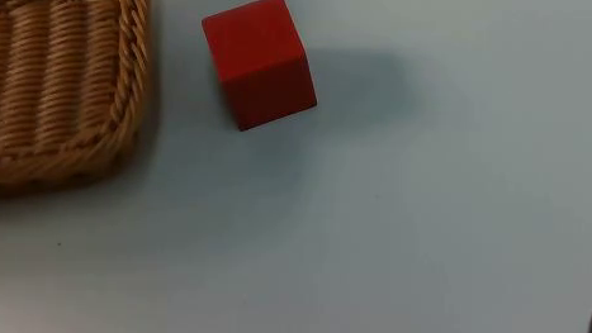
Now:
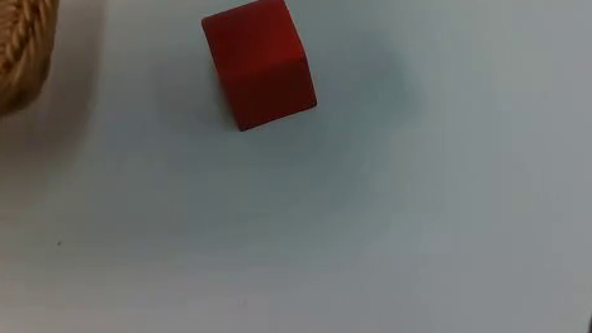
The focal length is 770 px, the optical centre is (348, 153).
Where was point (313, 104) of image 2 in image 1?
[314, 104]
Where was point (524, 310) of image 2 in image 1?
[525, 310]
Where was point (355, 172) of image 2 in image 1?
[356, 172]
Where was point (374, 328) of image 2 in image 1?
[375, 328]
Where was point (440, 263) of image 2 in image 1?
[441, 263]
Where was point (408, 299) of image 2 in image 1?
[409, 299]
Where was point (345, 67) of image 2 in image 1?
[345, 67]
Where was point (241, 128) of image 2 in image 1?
[241, 128]
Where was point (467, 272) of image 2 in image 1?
[468, 272]
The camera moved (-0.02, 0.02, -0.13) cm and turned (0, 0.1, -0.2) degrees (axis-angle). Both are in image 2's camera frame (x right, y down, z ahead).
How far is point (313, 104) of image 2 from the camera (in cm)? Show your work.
Match in image 1: (314, 104)
Lens distortion: small
With the camera's turn undone = (314, 104) rotated by (0, -0.1, 0.2) degrees = (313, 104)
Disparity in x = 313 - 313 = 0 px, too small to triangulate
Estimated depth ≈ 45.5 cm
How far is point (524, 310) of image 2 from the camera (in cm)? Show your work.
Match in image 1: (525, 310)
Lens distortion: small
With the camera's turn undone = (525, 310) rotated by (0, -0.1, 0.2) degrees = (523, 311)
Disparity in x = 523 - 524 = -1 px, too small to triangulate
Estimated depth ≈ 37.6 cm
